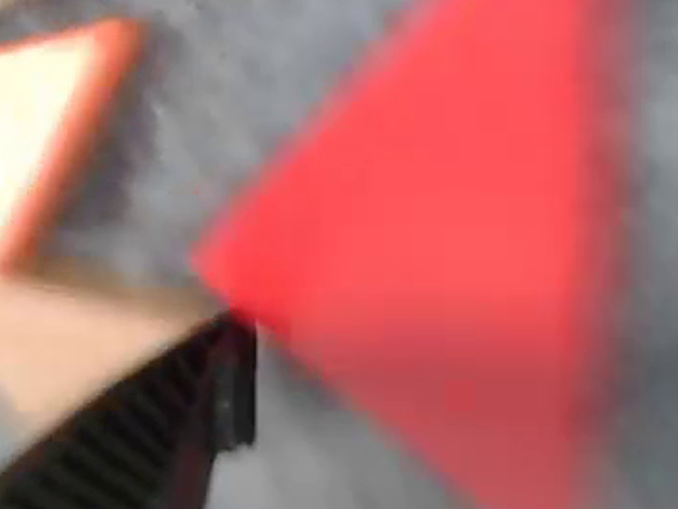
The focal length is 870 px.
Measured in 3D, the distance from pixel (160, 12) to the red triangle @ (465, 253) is 44 millimetres.
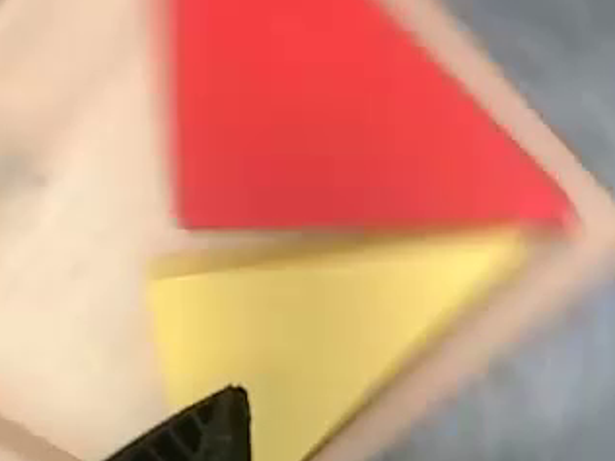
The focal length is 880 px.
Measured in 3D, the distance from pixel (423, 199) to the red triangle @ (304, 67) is 37 millimetres.
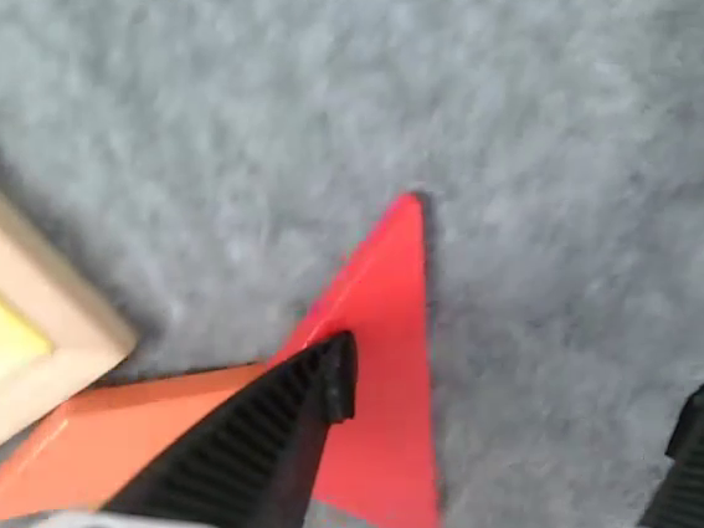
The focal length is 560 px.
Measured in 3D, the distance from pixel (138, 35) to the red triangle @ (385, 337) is 72 millimetres.
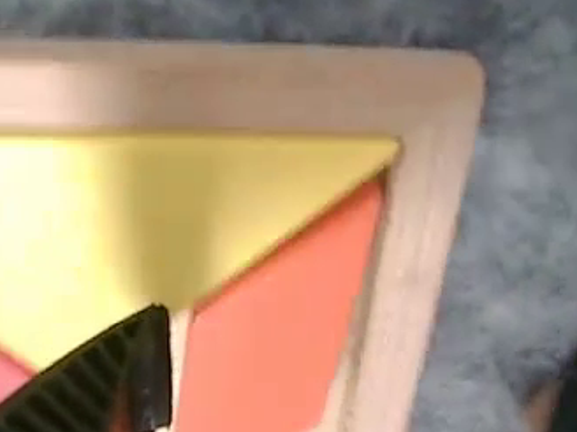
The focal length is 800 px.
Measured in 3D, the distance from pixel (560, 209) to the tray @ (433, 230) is 25 millimetres.
